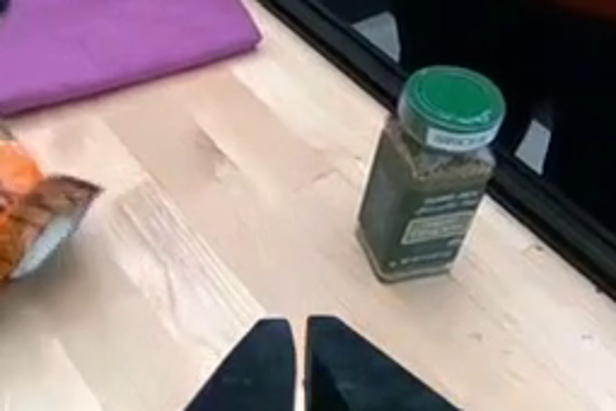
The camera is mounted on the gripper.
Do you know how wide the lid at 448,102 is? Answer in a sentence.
I'd say 44 mm.
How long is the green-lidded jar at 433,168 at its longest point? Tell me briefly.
112 mm or so.
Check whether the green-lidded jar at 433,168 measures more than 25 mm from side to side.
Yes
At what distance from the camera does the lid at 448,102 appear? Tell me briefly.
Approximately 342 mm.
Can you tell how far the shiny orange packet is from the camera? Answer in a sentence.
I'd say 361 mm.
